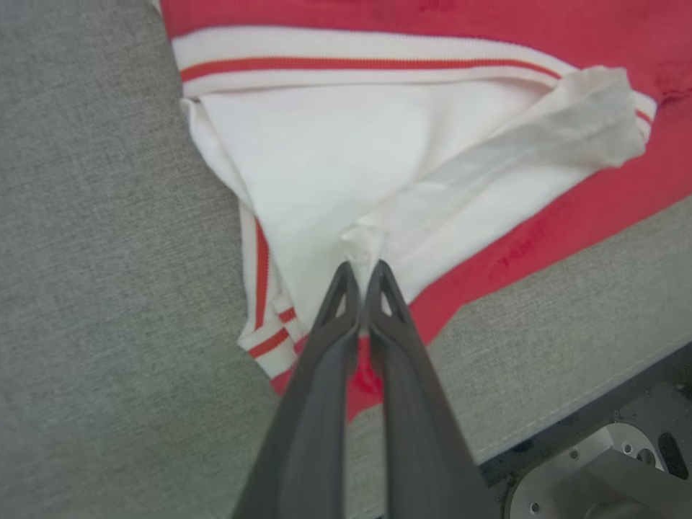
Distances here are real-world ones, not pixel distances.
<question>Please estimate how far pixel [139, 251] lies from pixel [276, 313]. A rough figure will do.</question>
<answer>5 centimeters.</answer>
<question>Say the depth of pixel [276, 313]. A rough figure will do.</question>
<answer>12 centimeters.</answer>
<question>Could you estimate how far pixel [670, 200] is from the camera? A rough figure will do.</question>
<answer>15 centimeters.</answer>
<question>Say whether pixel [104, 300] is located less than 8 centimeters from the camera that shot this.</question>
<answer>No.</answer>
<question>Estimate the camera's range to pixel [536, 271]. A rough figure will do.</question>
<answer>14 centimeters.</answer>
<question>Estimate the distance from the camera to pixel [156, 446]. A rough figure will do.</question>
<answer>12 centimeters.</answer>
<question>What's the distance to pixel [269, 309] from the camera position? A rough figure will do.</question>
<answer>12 centimeters.</answer>
